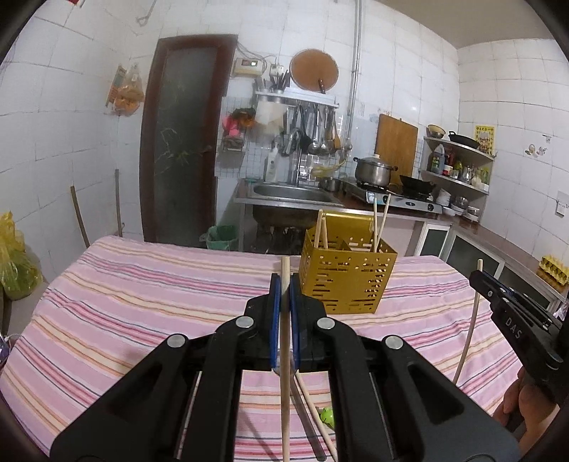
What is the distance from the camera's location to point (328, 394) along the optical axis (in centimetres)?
21.0

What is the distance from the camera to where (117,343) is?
0.686 ft

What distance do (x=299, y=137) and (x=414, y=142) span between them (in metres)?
1.09

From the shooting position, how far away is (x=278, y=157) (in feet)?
4.89

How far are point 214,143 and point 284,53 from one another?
865 mm

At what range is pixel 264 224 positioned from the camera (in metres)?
1.22

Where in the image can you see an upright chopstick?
(285,373)

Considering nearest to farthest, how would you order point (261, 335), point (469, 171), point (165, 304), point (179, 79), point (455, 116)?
point (261, 335) → point (165, 304) → point (179, 79) → point (469, 171) → point (455, 116)

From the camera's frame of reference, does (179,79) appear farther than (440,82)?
No

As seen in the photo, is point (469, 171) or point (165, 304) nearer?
point (165, 304)

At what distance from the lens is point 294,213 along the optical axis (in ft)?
3.83

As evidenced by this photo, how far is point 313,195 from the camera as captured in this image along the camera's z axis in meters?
1.32

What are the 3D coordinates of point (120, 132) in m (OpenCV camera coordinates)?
(-1.302, -0.746, 1.269)

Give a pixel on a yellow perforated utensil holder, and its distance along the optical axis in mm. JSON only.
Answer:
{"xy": [347, 281], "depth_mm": 342}

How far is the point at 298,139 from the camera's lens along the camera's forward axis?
138.4 cm

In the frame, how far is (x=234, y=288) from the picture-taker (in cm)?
39.3

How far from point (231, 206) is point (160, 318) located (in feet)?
4.56

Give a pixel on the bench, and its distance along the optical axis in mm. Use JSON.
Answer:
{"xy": [142, 295], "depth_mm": 316}

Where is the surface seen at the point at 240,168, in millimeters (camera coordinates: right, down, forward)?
(-314, -419, 1533)

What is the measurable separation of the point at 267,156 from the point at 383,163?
793 mm
